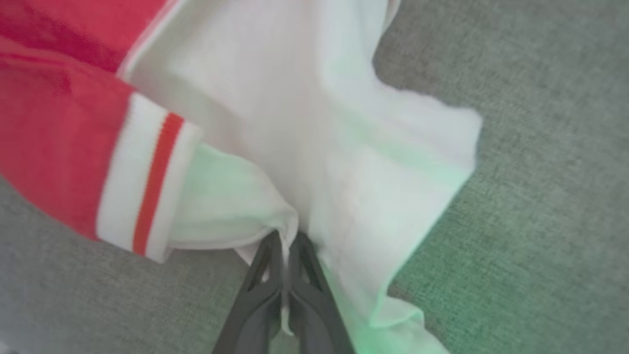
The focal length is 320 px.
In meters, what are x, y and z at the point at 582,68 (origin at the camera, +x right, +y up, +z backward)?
(0.071, 0.029, -0.092)

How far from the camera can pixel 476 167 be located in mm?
96

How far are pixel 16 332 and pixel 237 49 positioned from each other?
0.430 feet

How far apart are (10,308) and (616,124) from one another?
20.5 cm

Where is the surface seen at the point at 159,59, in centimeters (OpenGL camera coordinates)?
(-4.4, 3.4, -8.9)

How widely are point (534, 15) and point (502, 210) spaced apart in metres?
0.053

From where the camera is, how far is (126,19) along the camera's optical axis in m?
0.088

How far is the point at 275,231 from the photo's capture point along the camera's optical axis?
9.4cm

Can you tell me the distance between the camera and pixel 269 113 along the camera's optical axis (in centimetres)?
9.1

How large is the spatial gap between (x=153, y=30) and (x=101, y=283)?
0.084 m

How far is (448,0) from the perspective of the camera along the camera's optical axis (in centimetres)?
9.0

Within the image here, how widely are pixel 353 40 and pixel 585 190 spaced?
0.077 meters

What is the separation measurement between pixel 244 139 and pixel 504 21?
76mm

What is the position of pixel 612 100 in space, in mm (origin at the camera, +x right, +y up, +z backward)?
(80, 21, -93)

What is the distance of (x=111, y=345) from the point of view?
0.350ft

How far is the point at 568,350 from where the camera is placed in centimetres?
10.2

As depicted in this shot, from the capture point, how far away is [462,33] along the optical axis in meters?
0.091

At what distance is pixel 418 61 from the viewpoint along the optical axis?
0.300 ft
